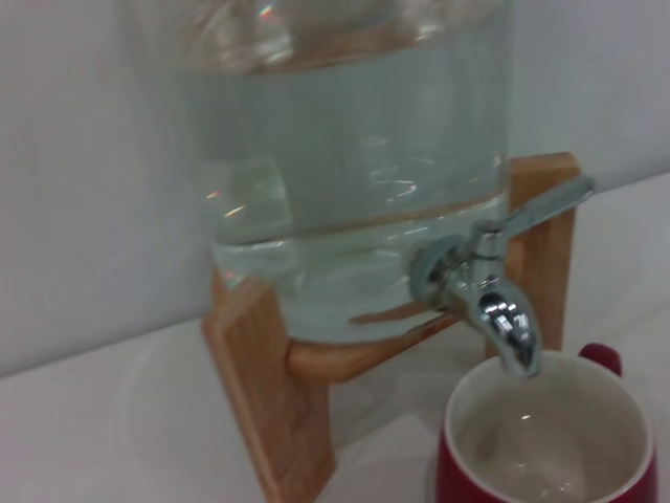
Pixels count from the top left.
Where along the depth axis is the spot at [557, 17], counting from the camera?
A. 262 mm
B. 430 mm
B
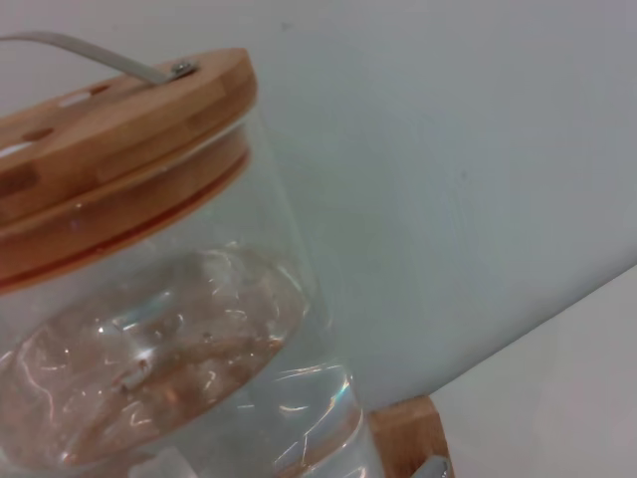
Where along the depth axis is the spot at [279, 79], counting from the camera?
A. 374 mm
B. 172 mm
C. 79 mm
D. 36 mm
A
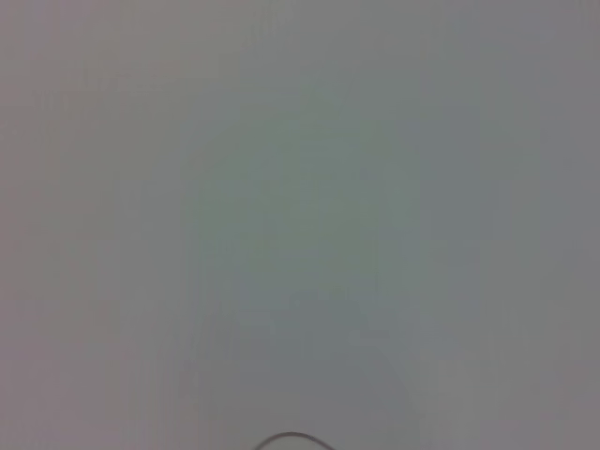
Where along the depth axis is the spot at [479, 22], counting from the camera?
A. 270 mm
B. 396 mm
C. 579 mm
B
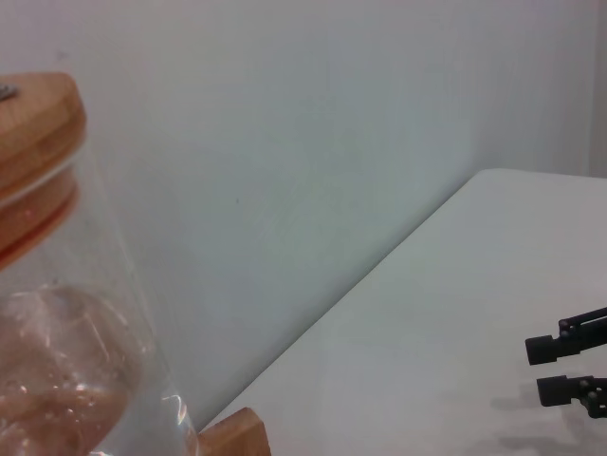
Where along the depth axis is the spot at [237, 157], counting from the camera?
A. 312 mm
B. 212 mm
C. 460 mm
C
